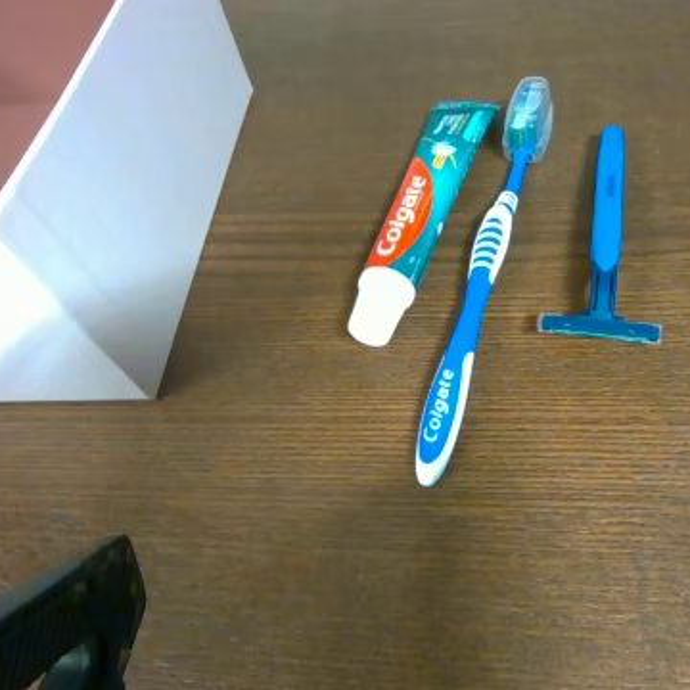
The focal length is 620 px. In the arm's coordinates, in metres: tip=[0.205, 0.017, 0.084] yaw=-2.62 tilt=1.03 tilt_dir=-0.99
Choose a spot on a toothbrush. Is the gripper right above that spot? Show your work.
Toothbrush: at (528, 117)
Spot straight below the gripper: (470, 659)
Offset right in the picture: about 0.030 m
Offset up in the picture: about 0.209 m
Picture right, in the arm's axes = (cos(yaw), sin(yaw)) = (cos(-2.62), sin(-2.62)) = (-0.867, -0.498)
Picture up, in the arm's axes = (-sin(yaw), cos(yaw)) = (0.498, -0.867)
Move = offset right * picture right + offset up * picture up = 0.030 * (-0.867, -0.498) + 0.209 * (0.498, -0.867) = (0.078, -0.196) m
New position = tip + move = (0.205, 0.017) + (0.078, -0.196) = (0.283, -0.179) m
Length of the move = sqrt(0.078^2 + (-0.196)^2) = 0.211 m
Lined up (within 0.02 m)? 0.211 >= 0.02, so no
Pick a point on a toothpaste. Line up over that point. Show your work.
Toothpaste: at (459, 117)
Spot straight below the gripper: (470, 659)
Offset right in the picture: about -0.001 m
Offset up in the picture: about 0.225 m
Picture right, in the arm's axes = (cos(yaw), sin(yaw)) = (cos(-2.62), sin(-2.62)) = (-0.867, -0.498)
Picture up, in the arm's axes = (-sin(yaw), cos(yaw)) = (0.498, -0.867)
Move = offset right * picture right + offset up * picture up = -0.001 * (-0.867, -0.498) + 0.225 * (0.498, -0.867) = (0.113, -0.195) m
New position = tip + move = (0.205, 0.017) + (0.113, -0.195) = (0.318, -0.178) m
Length of the move = sqrt(0.113^2 + (-0.195)^2) = 0.225 m
Already lined up (within 0.02 m)? 0.225 >= 0.02, so no
